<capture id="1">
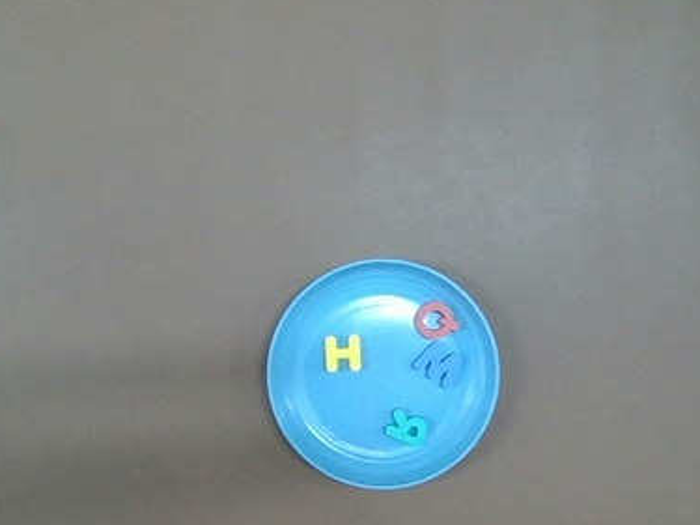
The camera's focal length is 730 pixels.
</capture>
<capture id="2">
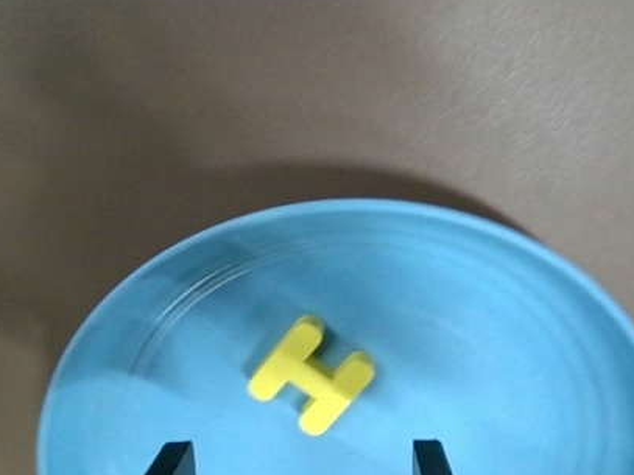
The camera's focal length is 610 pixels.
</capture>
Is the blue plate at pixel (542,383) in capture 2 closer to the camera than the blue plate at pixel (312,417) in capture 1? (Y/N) Y
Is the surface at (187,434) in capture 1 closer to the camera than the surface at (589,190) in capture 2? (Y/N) N
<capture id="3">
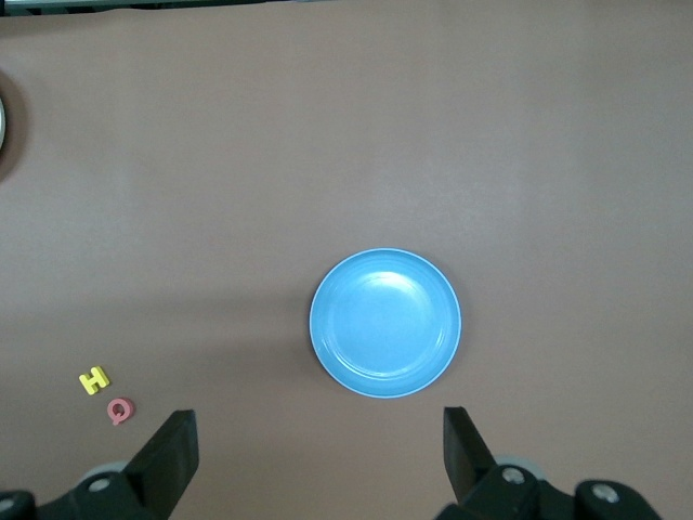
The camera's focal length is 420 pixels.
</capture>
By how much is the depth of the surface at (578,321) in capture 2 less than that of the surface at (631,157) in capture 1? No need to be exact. 45cm
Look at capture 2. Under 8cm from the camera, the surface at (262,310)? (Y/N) N
